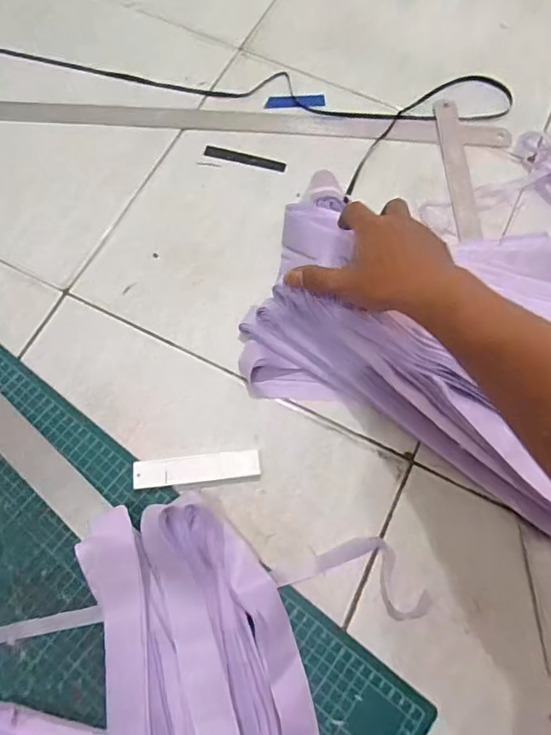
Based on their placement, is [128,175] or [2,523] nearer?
[2,523]

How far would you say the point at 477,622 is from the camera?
428mm

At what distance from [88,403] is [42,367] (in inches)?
2.55

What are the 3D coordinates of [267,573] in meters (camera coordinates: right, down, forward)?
(-0.007, 0.181, 0.430)

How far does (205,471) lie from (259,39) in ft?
1.816

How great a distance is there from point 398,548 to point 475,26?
657 millimetres

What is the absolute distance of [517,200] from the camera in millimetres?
571

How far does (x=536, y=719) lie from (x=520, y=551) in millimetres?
131

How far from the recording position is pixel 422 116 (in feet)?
1.968

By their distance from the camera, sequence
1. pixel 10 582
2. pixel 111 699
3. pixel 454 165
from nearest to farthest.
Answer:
pixel 111 699, pixel 10 582, pixel 454 165

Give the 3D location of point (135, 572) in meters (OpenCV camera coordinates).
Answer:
(-0.117, 0.171, 0.407)

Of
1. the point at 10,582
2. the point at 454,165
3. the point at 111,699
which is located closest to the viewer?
the point at 111,699

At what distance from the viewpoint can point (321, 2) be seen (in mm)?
630

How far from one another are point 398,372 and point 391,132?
31.3cm

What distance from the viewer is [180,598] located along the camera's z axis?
38.9 centimetres

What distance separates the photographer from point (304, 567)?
0.437 metres

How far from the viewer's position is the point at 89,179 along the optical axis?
590mm

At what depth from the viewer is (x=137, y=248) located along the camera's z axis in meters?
0.542

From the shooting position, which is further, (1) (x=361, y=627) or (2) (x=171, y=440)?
(2) (x=171, y=440)

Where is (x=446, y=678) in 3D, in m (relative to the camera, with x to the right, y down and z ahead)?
(0.145, 0.263, 0.414)

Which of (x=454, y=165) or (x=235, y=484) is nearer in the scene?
(x=235, y=484)

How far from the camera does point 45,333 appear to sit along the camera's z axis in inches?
20.15

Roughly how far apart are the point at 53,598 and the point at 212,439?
0.194m
